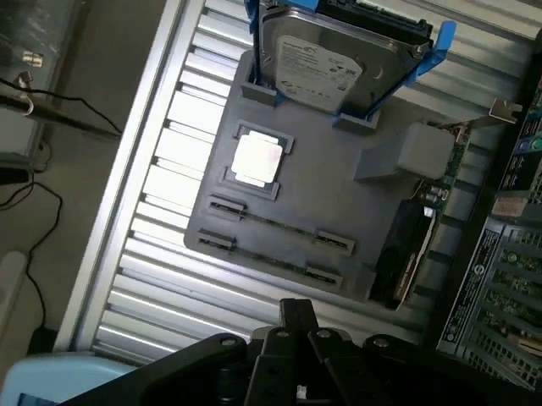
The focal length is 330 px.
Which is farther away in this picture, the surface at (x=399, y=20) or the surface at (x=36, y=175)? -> surface at (x=36, y=175)
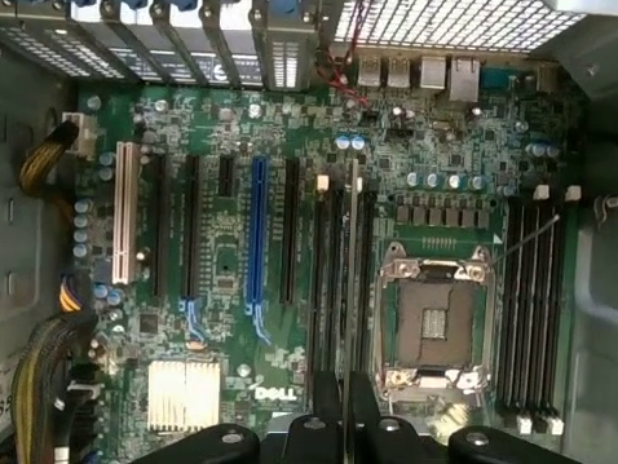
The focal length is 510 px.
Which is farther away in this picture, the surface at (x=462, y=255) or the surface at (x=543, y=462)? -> surface at (x=462, y=255)
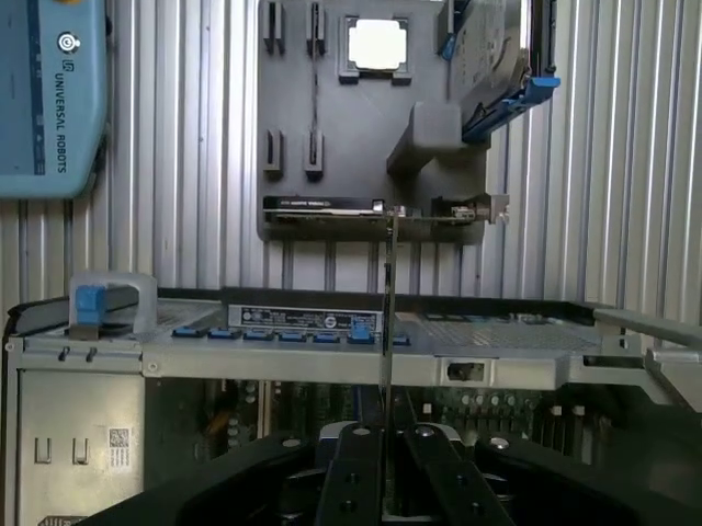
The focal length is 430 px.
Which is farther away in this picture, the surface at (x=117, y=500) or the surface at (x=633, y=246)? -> surface at (x=633, y=246)
